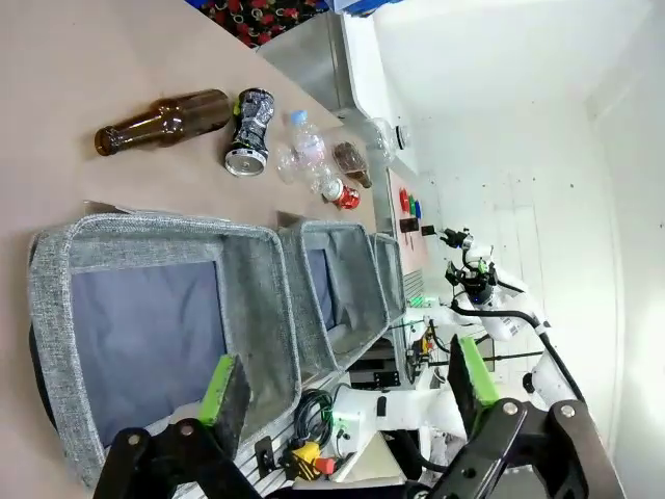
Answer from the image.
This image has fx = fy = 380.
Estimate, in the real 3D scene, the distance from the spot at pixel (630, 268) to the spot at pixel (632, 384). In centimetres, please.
111.5 centimetres
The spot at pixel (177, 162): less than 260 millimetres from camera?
No
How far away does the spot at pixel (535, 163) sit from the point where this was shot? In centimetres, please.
319.9 centimetres
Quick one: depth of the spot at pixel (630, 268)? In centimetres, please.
273.8 centimetres
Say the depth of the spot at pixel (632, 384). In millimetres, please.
2627 millimetres
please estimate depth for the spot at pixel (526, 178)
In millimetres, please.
3239 millimetres
